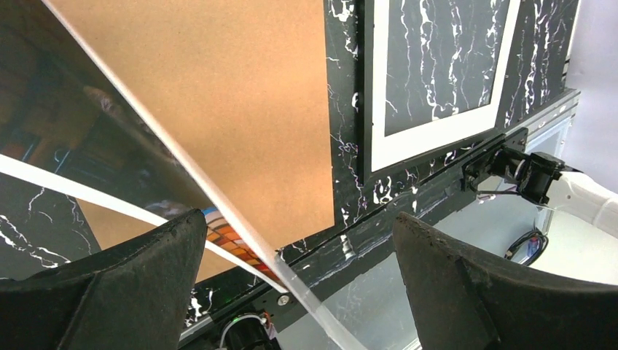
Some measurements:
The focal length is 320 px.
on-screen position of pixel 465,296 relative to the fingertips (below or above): below
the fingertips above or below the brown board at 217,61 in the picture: below
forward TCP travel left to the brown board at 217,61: 223 mm
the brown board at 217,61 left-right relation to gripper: left
